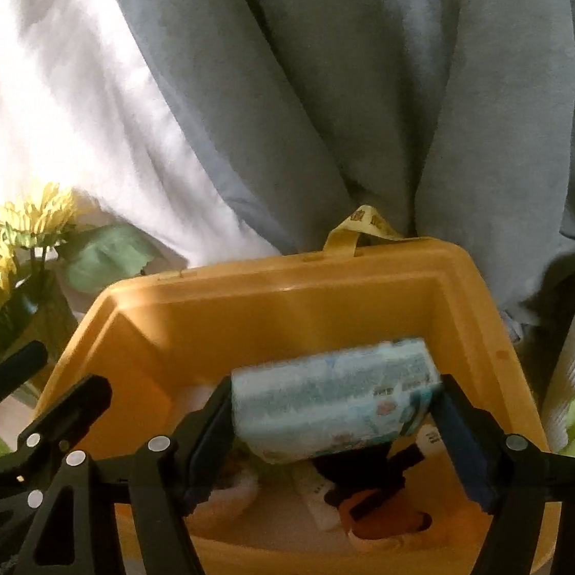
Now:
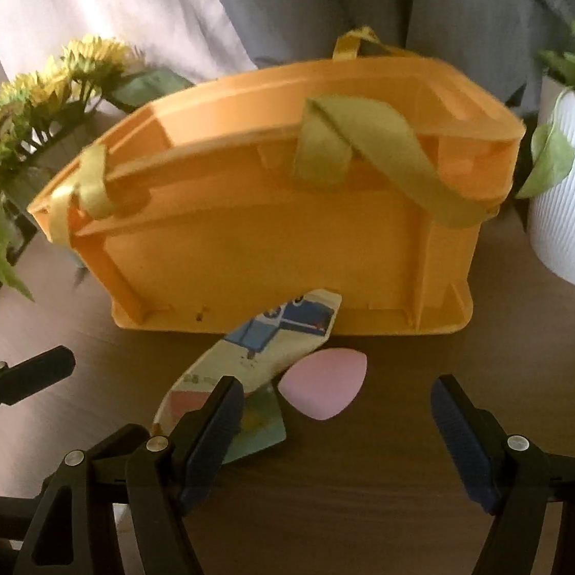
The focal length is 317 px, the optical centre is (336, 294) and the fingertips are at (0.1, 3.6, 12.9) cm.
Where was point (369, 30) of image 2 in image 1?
[372, 215]
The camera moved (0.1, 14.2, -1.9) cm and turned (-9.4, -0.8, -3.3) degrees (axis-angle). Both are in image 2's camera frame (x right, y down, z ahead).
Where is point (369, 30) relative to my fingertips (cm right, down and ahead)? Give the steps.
In image 1: (372, 215)
Lens distortion: too large to triangulate
Depth ≈ 19.5 cm
Right of the camera ≈ 2.8 cm
Down from the camera ≈ -22.1 cm
From the fingertips = (right, down, depth) − fingertips = (2.8, -22.1, 19.5) − (0.1, 3.6, 12.9) = (2.7, -25.7, 6.6) cm
Is that point where the fingertips would close? no
